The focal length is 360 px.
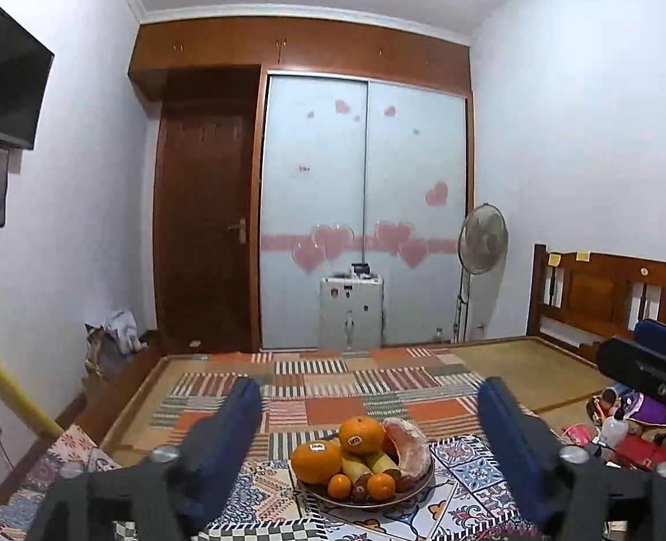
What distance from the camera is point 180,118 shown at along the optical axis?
2701 millimetres

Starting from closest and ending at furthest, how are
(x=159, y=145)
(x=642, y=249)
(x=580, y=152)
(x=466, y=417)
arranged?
1. (x=466, y=417)
2. (x=642, y=249)
3. (x=580, y=152)
4. (x=159, y=145)

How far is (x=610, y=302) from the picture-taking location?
47.69 inches

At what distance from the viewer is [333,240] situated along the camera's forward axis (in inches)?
94.37

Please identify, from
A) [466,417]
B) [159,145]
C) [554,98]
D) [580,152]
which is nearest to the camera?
[466,417]

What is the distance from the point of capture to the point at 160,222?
2.765 meters

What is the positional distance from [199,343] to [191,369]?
168.3 centimetres

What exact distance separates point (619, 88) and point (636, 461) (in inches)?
59.75

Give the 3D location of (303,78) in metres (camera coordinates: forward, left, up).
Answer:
(2.243, 0.238, 1.342)

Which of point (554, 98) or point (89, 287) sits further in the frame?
point (89, 287)

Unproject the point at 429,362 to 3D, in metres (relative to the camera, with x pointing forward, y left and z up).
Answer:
(1.444, -0.405, -0.391)

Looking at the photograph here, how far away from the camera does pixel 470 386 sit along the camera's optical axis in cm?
116.8

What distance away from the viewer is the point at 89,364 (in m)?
1.632

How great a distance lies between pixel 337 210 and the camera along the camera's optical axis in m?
2.382

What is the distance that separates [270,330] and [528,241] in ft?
5.757

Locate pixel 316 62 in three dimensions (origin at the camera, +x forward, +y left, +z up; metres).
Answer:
(2.206, 0.150, 1.461)

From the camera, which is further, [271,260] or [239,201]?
[239,201]

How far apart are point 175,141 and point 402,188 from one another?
6.394ft

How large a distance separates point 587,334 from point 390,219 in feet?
4.901

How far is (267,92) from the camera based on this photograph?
2217 millimetres

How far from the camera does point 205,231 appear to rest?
2.831 m

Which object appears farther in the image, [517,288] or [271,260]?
[271,260]

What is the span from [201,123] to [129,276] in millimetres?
1381
